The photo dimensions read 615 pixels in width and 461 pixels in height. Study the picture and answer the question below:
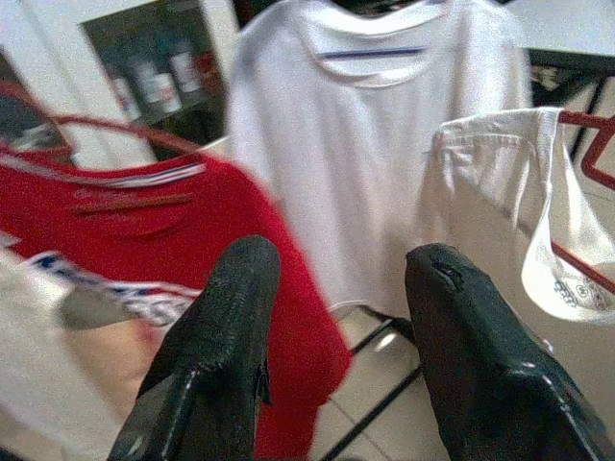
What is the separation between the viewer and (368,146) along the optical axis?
0.510 m

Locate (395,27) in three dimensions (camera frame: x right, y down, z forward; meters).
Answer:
(0.092, -0.218, 0.415)

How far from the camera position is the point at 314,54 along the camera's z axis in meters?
0.447

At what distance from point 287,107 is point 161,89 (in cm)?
51.1

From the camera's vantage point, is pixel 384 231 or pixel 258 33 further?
pixel 384 231

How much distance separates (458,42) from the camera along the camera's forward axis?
418mm

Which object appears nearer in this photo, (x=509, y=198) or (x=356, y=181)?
(x=509, y=198)

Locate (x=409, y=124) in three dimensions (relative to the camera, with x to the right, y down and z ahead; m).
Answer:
(0.125, -0.133, 0.486)

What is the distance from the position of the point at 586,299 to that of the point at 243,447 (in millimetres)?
302

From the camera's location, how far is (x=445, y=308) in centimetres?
7.5

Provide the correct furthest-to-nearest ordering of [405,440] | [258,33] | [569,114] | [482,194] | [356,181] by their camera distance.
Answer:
[405,440], [356,181], [258,33], [482,194], [569,114]

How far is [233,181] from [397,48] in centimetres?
27.1

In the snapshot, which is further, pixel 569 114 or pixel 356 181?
pixel 356 181

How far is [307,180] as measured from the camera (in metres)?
0.553

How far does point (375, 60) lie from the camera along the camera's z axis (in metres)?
0.440

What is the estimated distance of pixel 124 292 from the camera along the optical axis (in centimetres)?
29.9

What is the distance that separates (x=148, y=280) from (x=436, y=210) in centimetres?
27.0

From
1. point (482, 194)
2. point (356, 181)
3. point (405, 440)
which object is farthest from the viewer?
point (405, 440)

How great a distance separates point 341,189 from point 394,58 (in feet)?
0.645

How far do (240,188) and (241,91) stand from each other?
0.246 metres

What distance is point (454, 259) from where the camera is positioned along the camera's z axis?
83mm

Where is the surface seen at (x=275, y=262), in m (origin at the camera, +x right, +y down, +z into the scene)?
(-0.008, 0.008, 0.096)

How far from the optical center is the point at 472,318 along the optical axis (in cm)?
6.7
